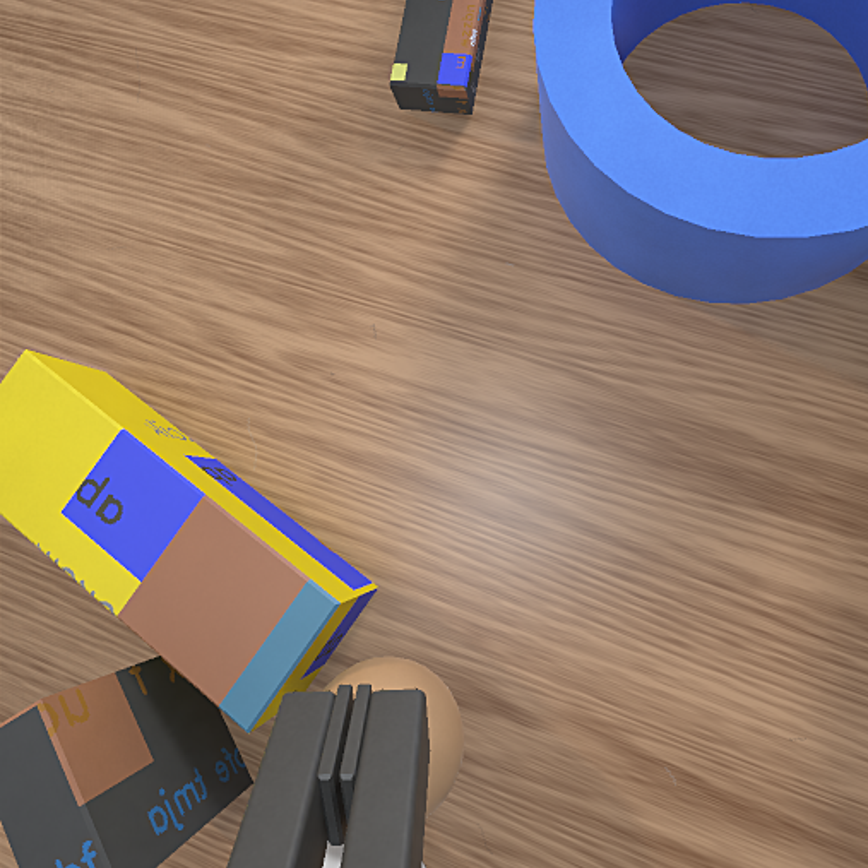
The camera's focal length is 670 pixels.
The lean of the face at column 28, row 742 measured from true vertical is 90 deg.
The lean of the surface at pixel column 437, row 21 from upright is 90 deg.
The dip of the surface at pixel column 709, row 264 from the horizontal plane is 90 deg.
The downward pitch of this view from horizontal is 77 deg.
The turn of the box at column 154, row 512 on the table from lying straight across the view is 36 deg.
